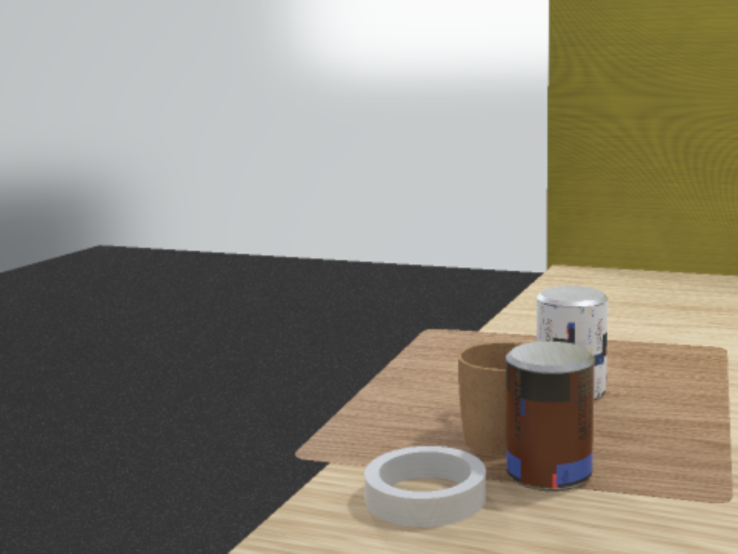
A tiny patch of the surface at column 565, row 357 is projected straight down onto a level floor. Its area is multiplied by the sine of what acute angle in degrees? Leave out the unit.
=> 89
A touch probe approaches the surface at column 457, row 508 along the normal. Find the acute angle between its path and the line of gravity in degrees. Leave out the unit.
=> 90
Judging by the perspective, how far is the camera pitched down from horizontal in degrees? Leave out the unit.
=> 13
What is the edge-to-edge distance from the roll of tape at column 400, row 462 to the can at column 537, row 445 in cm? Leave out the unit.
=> 2.7
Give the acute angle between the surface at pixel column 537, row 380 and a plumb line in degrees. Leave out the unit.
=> 0
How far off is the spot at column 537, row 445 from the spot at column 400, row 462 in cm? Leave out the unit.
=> 11.9
